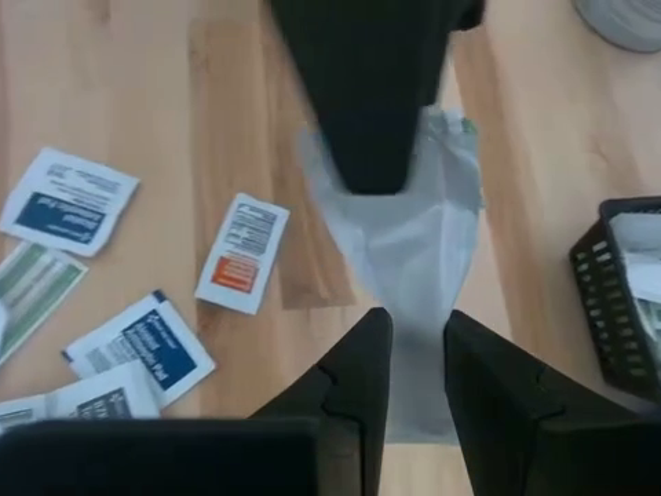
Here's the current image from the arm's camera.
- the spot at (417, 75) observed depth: 0.063 meters
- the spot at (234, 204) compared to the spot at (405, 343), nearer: The spot at (405, 343)
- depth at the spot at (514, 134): 0.298 meters
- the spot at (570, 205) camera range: 0.287 meters
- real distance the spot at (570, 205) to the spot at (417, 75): 0.270 meters
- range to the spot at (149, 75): 0.273 meters
